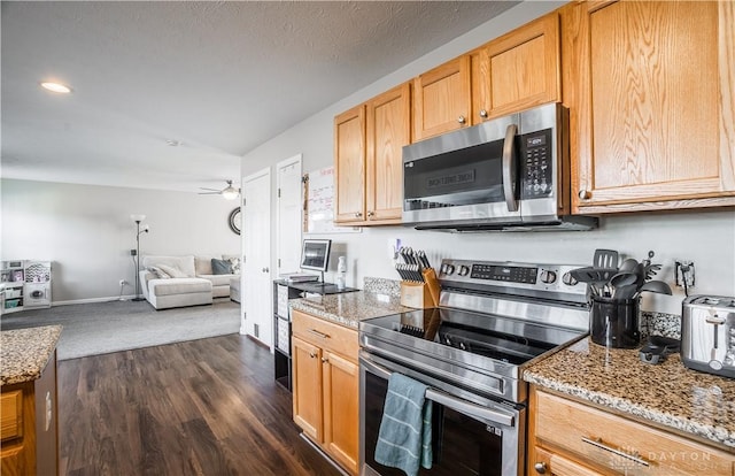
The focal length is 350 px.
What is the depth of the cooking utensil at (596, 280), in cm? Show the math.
Opposite edges: (569, 271), (615, 275)
True size ≈ 16.5 cm
Size in pixels = sqrt((615 - 569)^2 + (275 - 271)^2) = 46 px
Depth = focal length * true size / size in pixels = 350 * 16.5 / 46 = 125.5 cm
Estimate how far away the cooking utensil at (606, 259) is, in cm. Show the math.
Opposite edges: (593, 258), (619, 258)
True size ≈ 10.4 cm
Size in pixels = 619 - 593 = 26 px
Depth = focal length * true size / size in pixels = 350 * 10.4 / 26 = 140.0 cm
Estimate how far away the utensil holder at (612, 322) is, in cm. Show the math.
Opposite edges: (614, 298), (614, 348)
True size ≈ 17.3 cm
Size in pixels = 348 - 298 = 50 px
Depth = focal length * true size / size in pixels = 350 * 17.3 / 50 = 121.1 cm
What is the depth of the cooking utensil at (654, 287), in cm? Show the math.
Opposite edges: (639, 289), (672, 292)
True size ≈ 10.5 cm
Size in pixels = sqrt((672 - 639)^2 + (292 - 289)^2) = 33 px
Depth = focal length * true size / size in pixels = 350 * 10.5 / 33 = 111.4 cm
